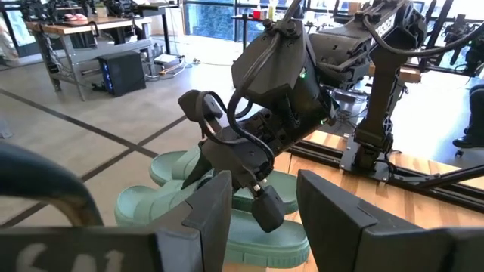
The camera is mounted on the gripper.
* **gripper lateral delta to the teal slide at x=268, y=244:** right by 1.9 centimeters
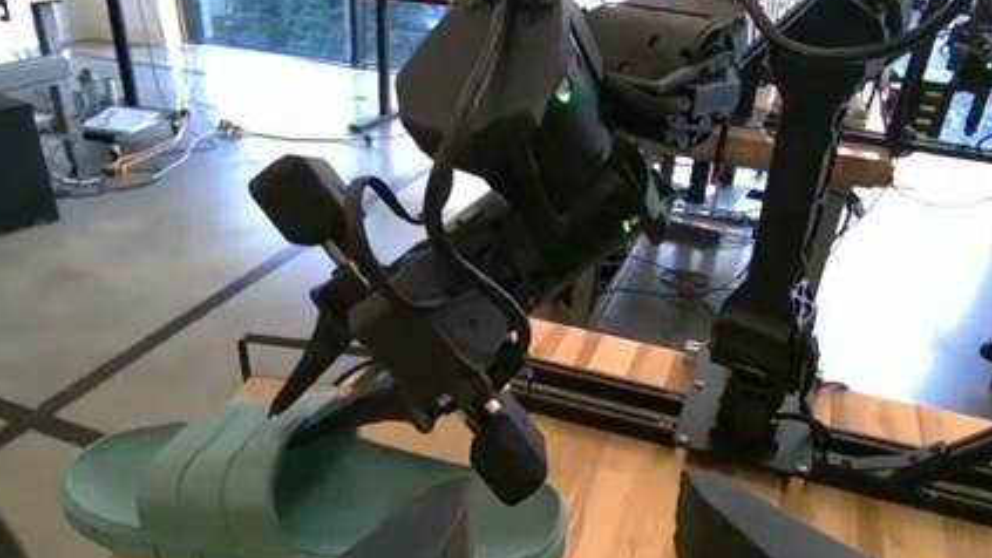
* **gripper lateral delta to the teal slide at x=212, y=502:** left by 15.7 centimeters
